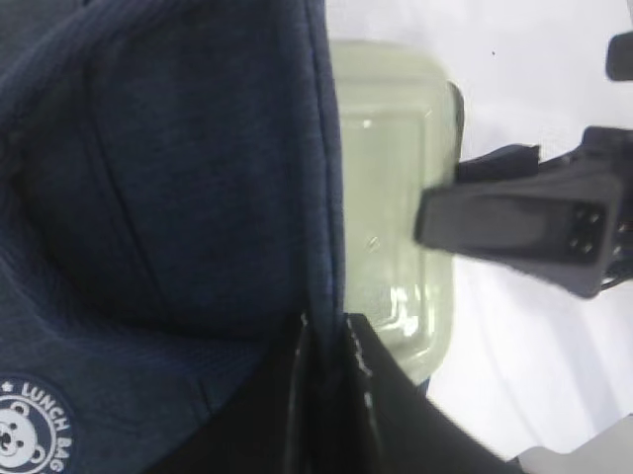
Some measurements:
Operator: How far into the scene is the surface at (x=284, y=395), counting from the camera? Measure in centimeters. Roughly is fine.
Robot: Around 8 centimeters.
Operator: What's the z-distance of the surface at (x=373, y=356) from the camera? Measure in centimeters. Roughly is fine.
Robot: I'd say 9 centimeters.
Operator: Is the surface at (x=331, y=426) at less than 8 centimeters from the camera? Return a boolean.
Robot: false
